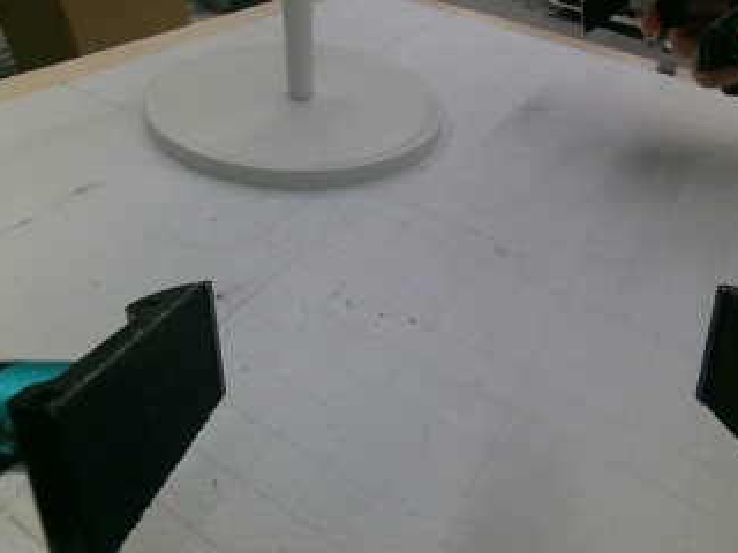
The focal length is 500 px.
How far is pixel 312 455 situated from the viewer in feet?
0.60

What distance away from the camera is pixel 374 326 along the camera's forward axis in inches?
9.10

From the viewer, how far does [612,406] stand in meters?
0.20

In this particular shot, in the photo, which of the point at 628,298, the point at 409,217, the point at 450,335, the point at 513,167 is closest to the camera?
the point at 450,335

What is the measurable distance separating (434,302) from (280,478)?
108 mm

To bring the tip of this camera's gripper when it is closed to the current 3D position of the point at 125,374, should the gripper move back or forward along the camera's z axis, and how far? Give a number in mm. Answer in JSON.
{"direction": "back", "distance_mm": 41}

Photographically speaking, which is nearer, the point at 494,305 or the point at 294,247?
the point at 494,305

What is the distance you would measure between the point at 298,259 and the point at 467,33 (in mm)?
423

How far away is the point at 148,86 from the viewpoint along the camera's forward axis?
39.5 centimetres

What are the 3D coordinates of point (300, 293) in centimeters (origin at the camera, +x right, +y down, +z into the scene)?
(-3.2, 0.8, 24.3)

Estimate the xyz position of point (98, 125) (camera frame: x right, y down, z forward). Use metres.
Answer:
(-0.179, -0.101, 0.347)

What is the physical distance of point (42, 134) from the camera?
1.092 ft

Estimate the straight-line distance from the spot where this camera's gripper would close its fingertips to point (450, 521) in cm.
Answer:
9.5

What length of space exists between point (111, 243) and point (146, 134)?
0.369 feet

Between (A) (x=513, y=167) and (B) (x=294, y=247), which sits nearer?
(B) (x=294, y=247)

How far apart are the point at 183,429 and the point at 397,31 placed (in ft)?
1.78

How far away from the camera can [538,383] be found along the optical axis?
0.21 m

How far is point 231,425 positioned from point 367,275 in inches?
3.89

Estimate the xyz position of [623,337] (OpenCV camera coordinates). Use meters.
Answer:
(0.124, 0.030, 0.233)

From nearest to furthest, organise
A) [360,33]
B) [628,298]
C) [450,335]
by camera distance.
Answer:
1. [450,335]
2. [628,298]
3. [360,33]

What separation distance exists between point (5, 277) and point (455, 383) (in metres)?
0.21

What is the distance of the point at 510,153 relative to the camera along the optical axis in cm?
35.9

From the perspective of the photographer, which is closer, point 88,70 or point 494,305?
point 494,305

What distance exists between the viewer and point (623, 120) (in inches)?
16.43

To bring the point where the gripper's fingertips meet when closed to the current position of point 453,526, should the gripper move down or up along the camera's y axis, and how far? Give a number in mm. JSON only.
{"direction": "down", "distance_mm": 77}

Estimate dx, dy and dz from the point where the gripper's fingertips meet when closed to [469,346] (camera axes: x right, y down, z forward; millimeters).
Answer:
(27, 24, 113)

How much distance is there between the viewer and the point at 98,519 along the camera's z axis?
65mm
